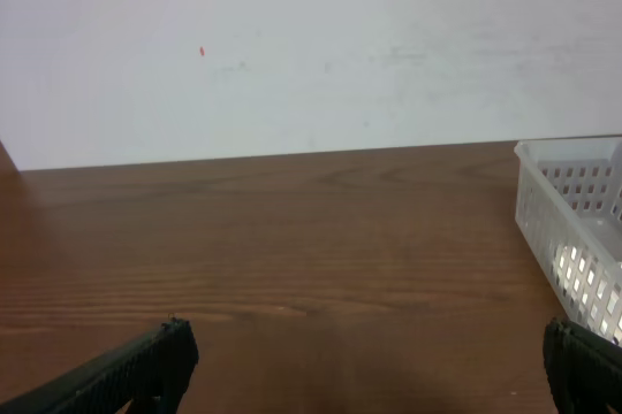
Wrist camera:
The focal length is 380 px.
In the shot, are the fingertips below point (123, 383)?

no

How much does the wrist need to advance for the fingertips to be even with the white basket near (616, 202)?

around 11.6 in

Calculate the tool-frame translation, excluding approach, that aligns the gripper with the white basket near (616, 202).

right: 10.8 in / down: 4.0 in

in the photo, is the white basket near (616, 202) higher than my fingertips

yes

